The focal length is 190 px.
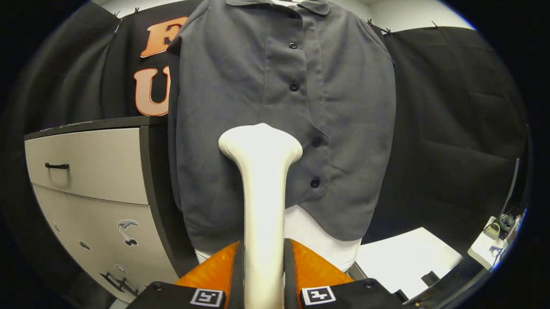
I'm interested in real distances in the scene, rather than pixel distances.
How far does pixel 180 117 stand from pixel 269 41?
0.211m

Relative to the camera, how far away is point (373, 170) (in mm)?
320

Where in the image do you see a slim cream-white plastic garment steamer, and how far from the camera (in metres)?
(264, 221), 0.135 metres

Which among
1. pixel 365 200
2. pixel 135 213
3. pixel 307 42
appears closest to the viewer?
pixel 135 213

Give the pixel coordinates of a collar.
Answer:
(316, 7)

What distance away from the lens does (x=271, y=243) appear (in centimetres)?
12.2

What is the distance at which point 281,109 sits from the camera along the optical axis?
0.276 metres

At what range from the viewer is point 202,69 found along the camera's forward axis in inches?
9.44

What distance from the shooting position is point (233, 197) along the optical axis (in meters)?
0.263

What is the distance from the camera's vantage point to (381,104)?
0.298m

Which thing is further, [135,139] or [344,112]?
[344,112]

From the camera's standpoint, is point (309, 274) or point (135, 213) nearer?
point (309, 274)

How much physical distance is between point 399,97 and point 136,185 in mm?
1531

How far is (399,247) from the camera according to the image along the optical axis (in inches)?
25.61

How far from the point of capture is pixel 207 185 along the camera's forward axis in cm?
25.0

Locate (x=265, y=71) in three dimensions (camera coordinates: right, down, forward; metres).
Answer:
(-0.012, -0.153, 0.269)

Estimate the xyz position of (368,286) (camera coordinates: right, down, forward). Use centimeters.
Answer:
(4.7, 7.2, 5.8)

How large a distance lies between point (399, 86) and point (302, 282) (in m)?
1.524

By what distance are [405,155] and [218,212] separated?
4.186 feet
